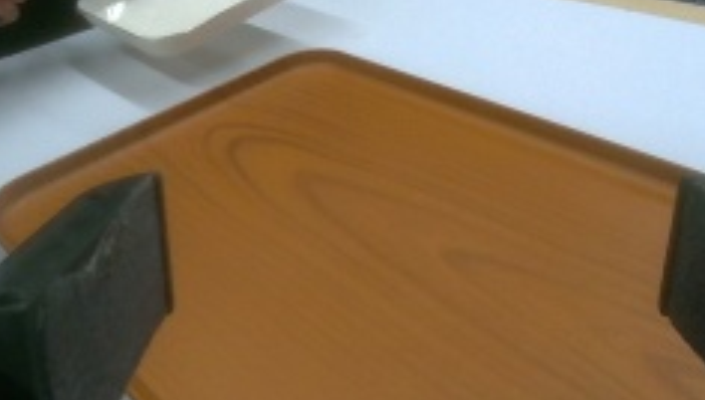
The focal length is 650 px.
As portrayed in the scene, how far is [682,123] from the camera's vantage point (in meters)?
0.39

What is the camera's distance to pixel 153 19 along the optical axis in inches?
21.09

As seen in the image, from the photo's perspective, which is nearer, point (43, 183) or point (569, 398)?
point (569, 398)

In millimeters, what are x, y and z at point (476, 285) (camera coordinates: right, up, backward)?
(56, -38, -296)

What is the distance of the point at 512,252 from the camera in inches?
12.23

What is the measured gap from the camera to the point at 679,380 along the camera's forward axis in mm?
250

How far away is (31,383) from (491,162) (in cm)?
33.2

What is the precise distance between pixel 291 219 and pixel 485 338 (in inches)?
4.91

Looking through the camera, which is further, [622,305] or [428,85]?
[428,85]

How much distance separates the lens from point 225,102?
0.46m

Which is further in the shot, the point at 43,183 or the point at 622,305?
the point at 43,183

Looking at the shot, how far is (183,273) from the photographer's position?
0.32 m

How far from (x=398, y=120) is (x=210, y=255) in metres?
0.16

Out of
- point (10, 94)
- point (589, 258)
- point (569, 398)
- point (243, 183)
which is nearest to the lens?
point (569, 398)

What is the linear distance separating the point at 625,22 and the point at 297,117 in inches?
11.43

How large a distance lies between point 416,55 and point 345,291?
261 mm

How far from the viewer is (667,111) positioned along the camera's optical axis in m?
0.41

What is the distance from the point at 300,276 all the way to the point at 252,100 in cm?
18.9

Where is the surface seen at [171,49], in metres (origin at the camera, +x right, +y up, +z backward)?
(-0.139, 0.117, -0.497)

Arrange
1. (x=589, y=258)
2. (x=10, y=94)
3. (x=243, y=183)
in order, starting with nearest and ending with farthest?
(x=589, y=258) → (x=243, y=183) → (x=10, y=94)

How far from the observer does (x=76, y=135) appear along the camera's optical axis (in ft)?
1.47

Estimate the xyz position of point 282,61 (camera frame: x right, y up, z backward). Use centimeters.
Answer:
(-5.3, 10.6, -48.9)

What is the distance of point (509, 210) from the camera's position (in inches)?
13.25
